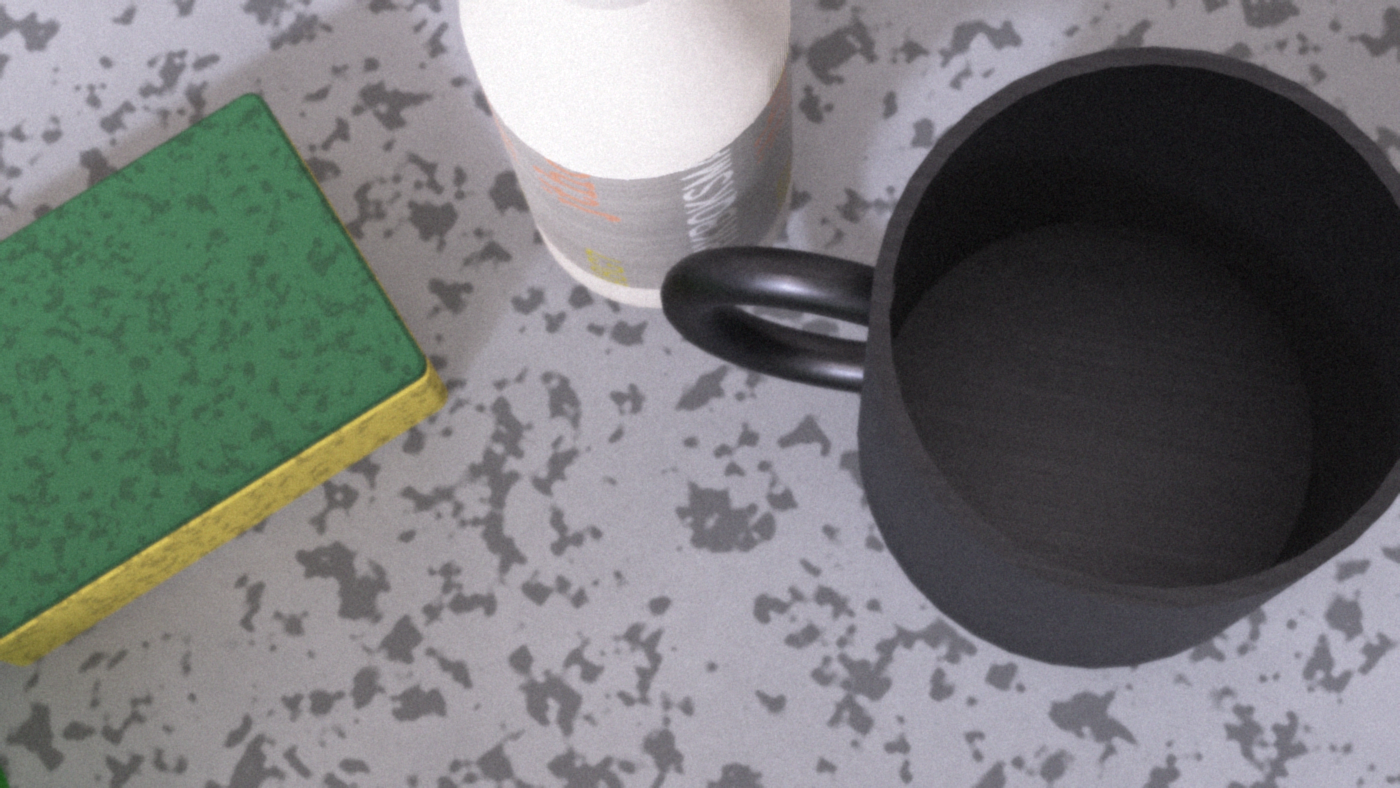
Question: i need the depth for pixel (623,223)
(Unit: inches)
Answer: 16.7

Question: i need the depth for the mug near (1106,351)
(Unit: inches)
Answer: 18.6

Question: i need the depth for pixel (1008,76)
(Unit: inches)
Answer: 19.3

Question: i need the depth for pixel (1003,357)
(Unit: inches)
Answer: 18.7

